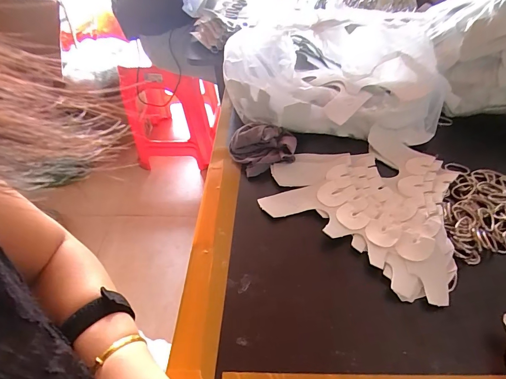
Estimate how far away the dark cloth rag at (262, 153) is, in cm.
47.2
